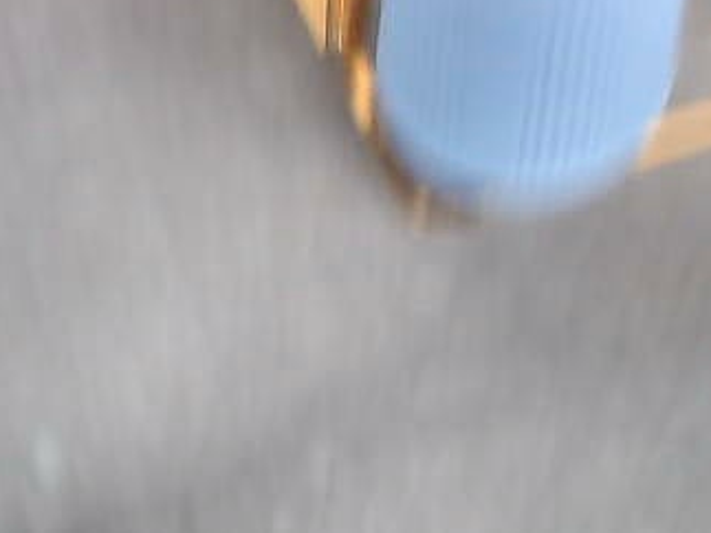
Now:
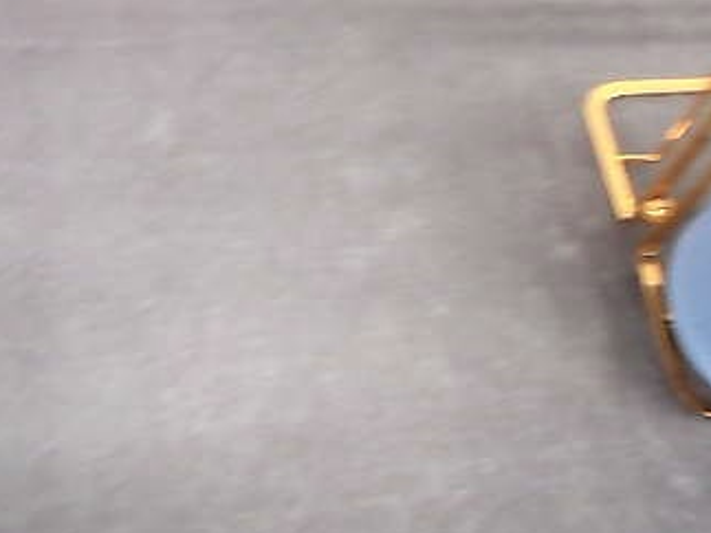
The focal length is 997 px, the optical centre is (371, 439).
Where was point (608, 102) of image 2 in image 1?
out of view
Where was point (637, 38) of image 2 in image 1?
out of view
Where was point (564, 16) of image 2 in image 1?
out of view
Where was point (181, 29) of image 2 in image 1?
out of view
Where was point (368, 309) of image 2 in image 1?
[63, 166]
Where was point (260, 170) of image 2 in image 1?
out of view
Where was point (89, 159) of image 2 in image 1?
out of view
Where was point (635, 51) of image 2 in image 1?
out of view
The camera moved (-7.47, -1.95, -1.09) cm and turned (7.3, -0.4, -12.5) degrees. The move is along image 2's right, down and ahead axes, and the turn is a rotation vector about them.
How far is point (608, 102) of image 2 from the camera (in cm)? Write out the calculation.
Same point in image 1: out of view, so can't triangulate
Estimated depth ≈ 37.2 cm
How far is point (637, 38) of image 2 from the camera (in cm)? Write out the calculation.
Same point in image 1: out of view, so can't triangulate
Estimated depth ≈ 38.7 cm
